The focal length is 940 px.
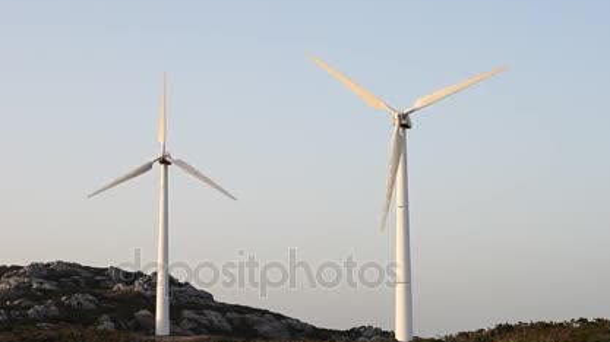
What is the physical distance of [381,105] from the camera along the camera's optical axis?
58.5 metres

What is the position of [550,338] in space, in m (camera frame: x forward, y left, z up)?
(41.90, -10.84, -7.41)

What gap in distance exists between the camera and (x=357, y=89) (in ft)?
194

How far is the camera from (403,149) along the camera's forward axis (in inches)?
2194

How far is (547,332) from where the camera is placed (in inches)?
1795

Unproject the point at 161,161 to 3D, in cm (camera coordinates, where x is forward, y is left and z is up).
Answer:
(7732, 1191, 79)

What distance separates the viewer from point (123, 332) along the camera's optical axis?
76633 millimetres

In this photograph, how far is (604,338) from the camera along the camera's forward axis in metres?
40.2

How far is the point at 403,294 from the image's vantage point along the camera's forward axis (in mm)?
53151

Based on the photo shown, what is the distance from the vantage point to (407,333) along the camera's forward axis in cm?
5292

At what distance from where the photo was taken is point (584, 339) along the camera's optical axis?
4115 centimetres
